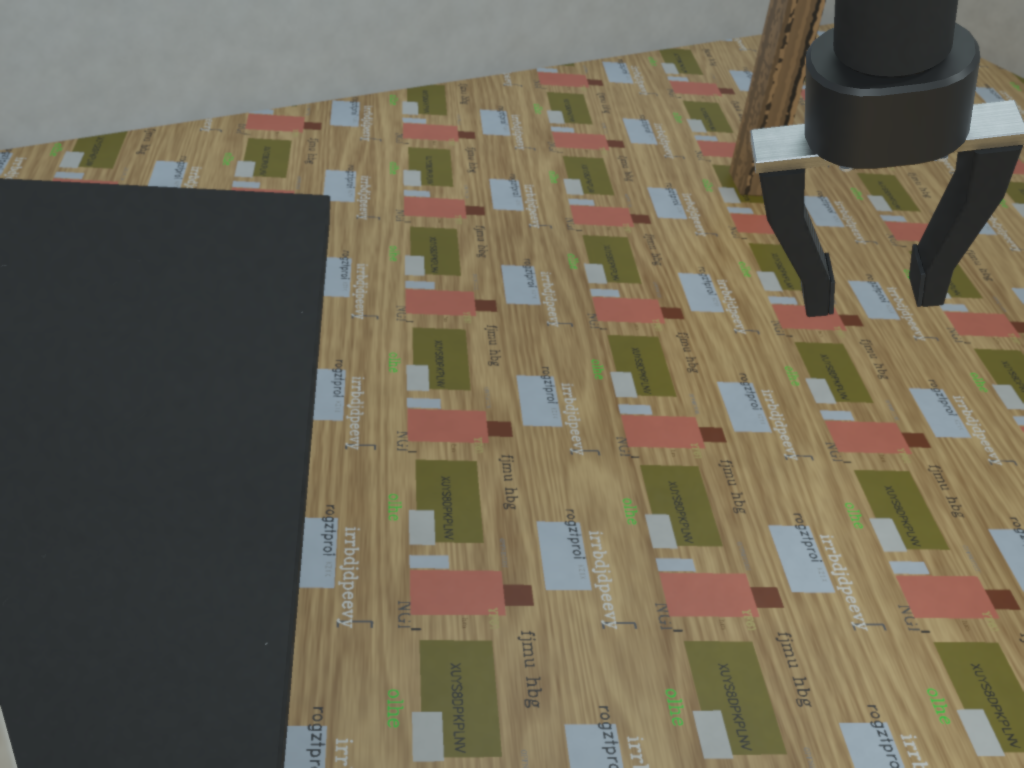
How far away from the viewer does the point at (529, 362) sit in m? Round it. 2.00 metres
How far does the camera sit from the point at (124, 506) in m? Round it. 0.67 metres
Camera distance of the point at (824, 266) in m? Round it. 0.48 metres
Depth-wise, which is further back, the point at (836, 4) or the point at (821, 381)? the point at (821, 381)
Distance of the point at (935, 94) from camera < 0.23 metres? Reply YES or NO. NO
Can you tell how far the point at (345, 749) is from the camera in m? Round it. 1.36 metres
Between the point at (824, 266) and the point at (529, 362), what's the distance in m? Round it. 1.52 metres
